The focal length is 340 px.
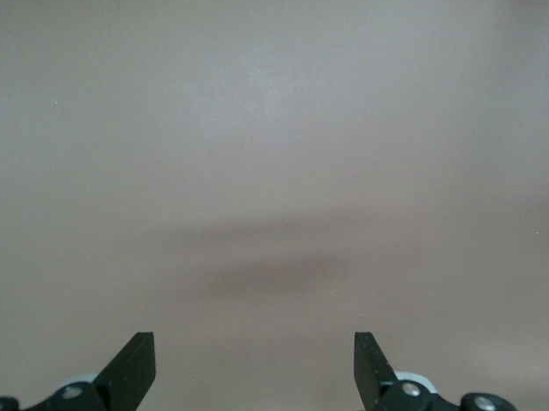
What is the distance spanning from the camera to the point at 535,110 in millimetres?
557

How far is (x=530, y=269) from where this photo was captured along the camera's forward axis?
23.95 inches

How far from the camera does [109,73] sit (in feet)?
1.737

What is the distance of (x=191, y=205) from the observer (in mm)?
572

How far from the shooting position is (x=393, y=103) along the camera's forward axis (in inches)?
21.64

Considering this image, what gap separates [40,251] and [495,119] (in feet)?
2.622

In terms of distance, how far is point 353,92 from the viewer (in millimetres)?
545

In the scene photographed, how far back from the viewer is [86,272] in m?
0.587

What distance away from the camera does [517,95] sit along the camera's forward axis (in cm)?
55.2

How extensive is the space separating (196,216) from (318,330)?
0.302 m

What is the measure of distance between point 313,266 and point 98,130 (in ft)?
1.386

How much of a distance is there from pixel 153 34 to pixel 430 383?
786mm

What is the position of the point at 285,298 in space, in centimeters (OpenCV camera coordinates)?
(2.0, 16.7, 60.6)

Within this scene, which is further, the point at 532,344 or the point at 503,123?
the point at 532,344

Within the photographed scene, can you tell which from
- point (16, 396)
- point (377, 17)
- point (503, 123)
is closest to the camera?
point (377, 17)

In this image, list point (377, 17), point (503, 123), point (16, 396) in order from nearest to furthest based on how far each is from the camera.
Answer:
point (377, 17) < point (503, 123) < point (16, 396)

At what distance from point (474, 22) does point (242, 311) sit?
612mm

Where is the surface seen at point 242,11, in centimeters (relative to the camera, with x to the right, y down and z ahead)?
(-4.8, -29.6, 51.8)

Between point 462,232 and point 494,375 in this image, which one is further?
point 494,375

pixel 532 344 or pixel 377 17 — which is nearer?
pixel 377 17

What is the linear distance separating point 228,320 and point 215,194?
23.1 centimetres

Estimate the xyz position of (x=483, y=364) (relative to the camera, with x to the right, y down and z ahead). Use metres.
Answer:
(0.402, 0.306, 0.640)

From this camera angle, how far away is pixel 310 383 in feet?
2.096
